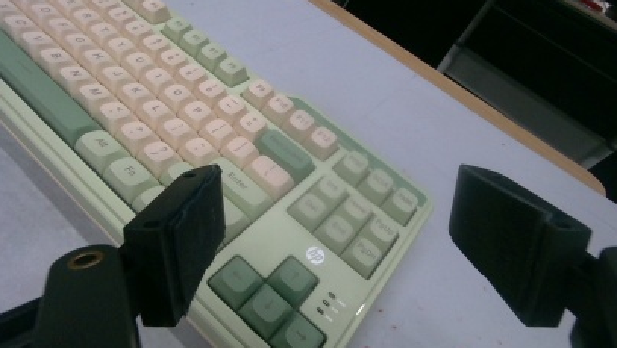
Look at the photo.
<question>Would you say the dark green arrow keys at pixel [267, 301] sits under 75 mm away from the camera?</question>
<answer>no</answer>
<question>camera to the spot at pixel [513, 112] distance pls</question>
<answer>58.8 in</answer>
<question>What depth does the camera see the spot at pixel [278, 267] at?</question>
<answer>6.4 in</answer>
